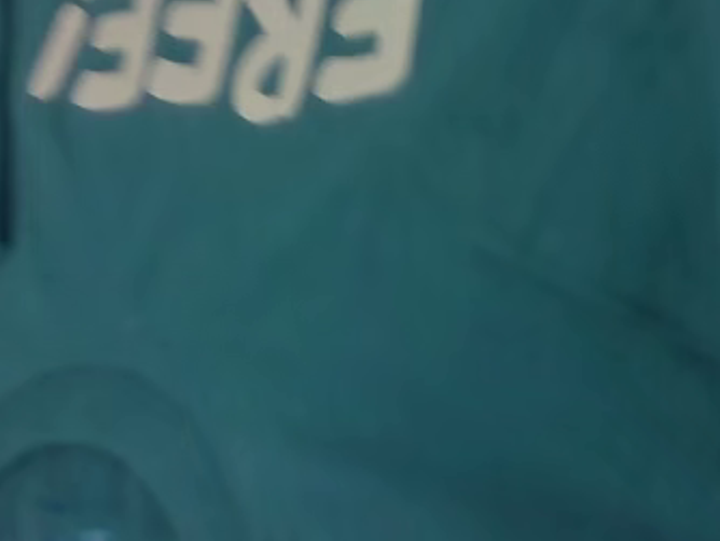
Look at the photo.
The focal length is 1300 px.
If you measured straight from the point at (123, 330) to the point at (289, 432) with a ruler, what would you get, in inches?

3.3 in

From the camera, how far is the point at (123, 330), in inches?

16.2 in

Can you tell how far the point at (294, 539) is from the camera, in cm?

34.3 cm

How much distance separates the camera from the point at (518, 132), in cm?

32.3 cm

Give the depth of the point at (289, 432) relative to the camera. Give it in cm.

35.3 cm

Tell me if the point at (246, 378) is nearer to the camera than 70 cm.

yes

